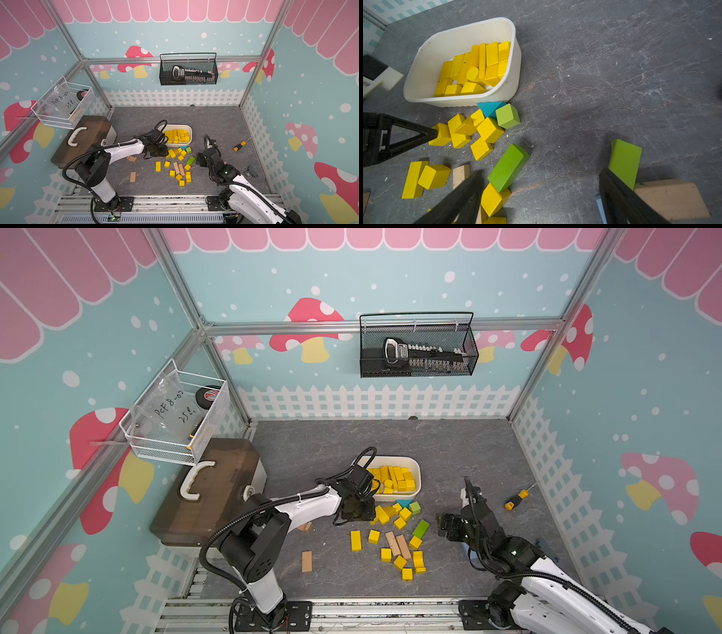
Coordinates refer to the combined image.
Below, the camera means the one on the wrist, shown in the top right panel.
[request] Are the gripper fingertips closer than 3 inches to the tan block at x=672, y=197?
[reply] No
[request] Measure how far the green block at x=625, y=163 is from the gripper's fingertips. I need it in inches. A rough figure will do. Number only.
[reply] 5
